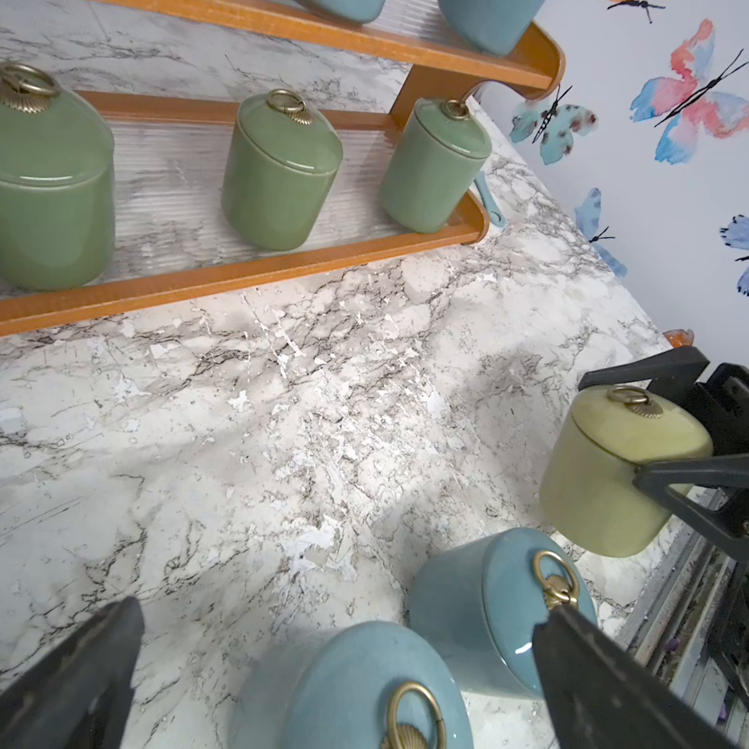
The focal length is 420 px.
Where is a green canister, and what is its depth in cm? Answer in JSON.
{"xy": [443, 149], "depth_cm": 35.7}
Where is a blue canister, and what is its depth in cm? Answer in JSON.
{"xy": [489, 588], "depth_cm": 20.4}
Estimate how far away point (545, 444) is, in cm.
38.8
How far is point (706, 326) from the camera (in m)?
0.619
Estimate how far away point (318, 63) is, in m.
0.547
